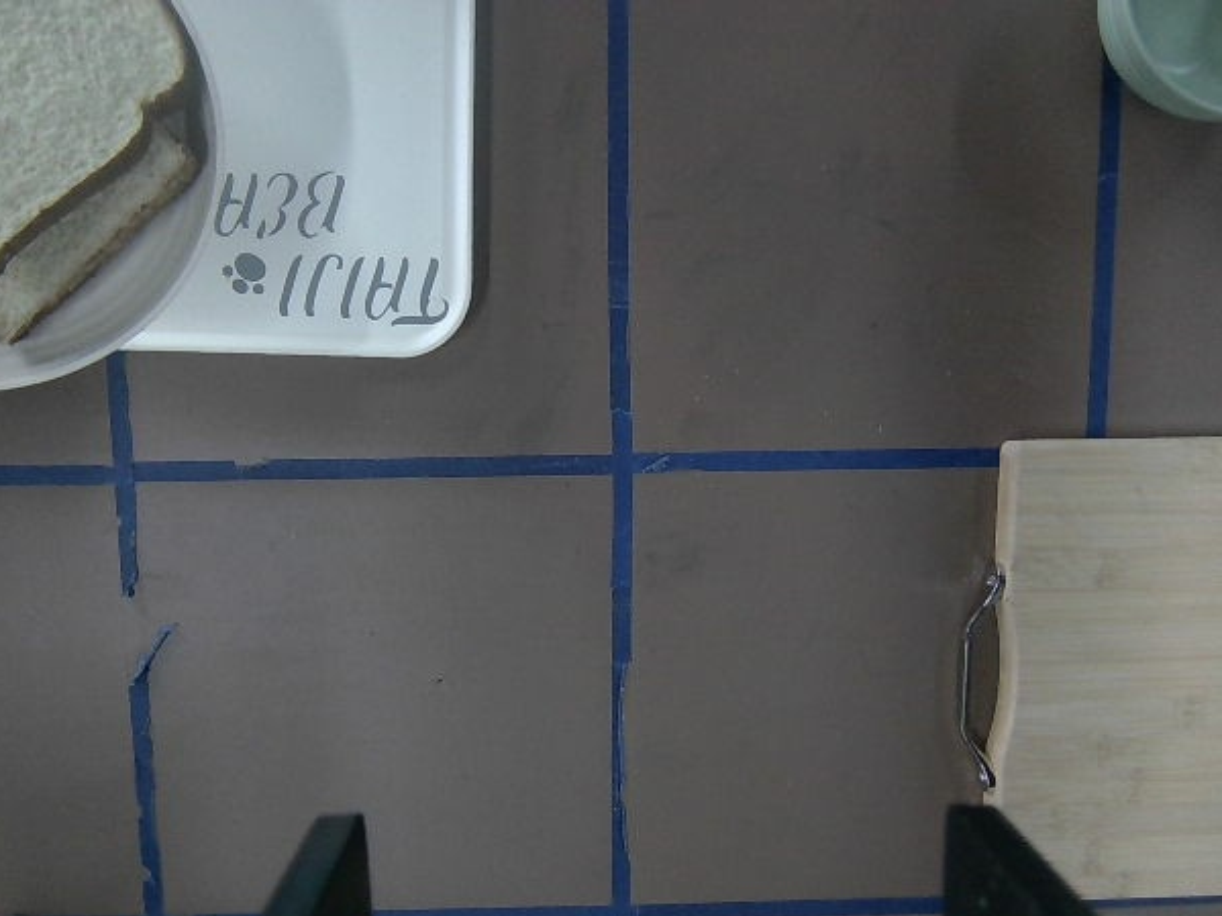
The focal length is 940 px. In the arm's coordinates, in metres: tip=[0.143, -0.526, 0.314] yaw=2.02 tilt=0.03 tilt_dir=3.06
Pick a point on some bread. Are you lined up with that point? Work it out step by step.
Bread: pixel (82, 239)
Spot straight below the gripper: (596, 563)
Gap right in the picture ≈ -0.192 m
Gap up in the picture ≈ 0.141 m
Picture right, in the arm's axes = (cos(yaw), sin(yaw)) = (cos(2.02), sin(2.02)) = (-0.434, 0.901)
Picture up, in the arm's axes = (-sin(yaw), cos(yaw)) = (-0.901, -0.434)
Move = gap right × picture right + gap up × picture up = -0.192 × (-0.434, 0.901) + 0.141 × (-0.901, -0.434) = (-0.044, -0.234) m
Goal = tip + move = (0.143, -0.526) + (-0.044, -0.234) = (0.099, -0.760) m
Distance to move = √((-0.044)² + (-0.234)²) = 0.238 m
Lined up (within 0.02 m)? 0.238 ≥ 0.02, so no
